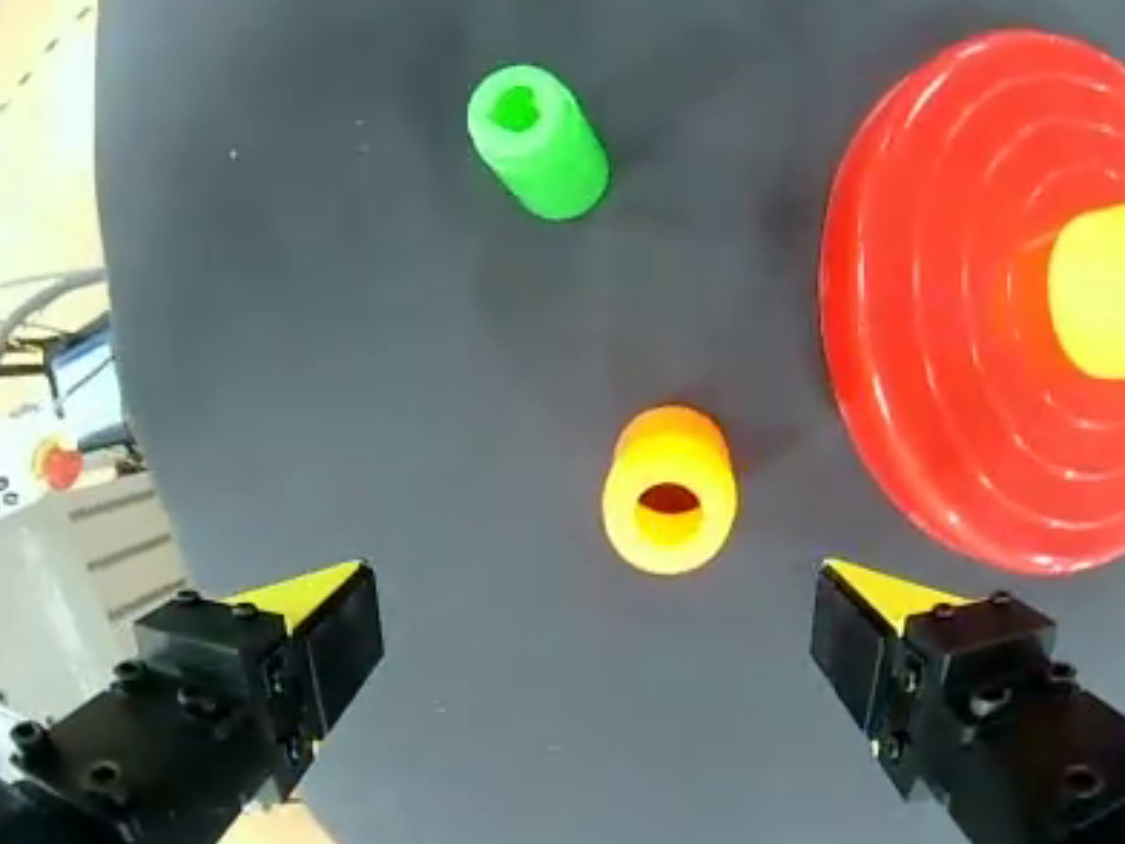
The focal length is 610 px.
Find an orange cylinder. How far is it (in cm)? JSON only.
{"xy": [641, 506], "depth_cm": 12.3}
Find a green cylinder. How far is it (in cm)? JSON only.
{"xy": [532, 136], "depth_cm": 12.0}
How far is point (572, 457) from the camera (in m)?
0.173
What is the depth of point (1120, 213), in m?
0.112
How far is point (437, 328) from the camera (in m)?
0.176
